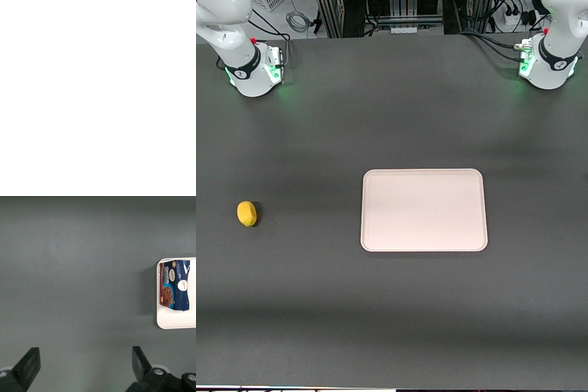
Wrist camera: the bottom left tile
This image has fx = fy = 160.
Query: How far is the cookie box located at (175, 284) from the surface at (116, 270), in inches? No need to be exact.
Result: 8
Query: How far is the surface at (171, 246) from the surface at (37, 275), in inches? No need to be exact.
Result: 18
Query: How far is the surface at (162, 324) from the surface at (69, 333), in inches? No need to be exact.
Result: 13
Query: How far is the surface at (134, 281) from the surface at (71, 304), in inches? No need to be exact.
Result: 9
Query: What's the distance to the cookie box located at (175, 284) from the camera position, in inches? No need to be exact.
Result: 18
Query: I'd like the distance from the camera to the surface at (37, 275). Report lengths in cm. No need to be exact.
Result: 54
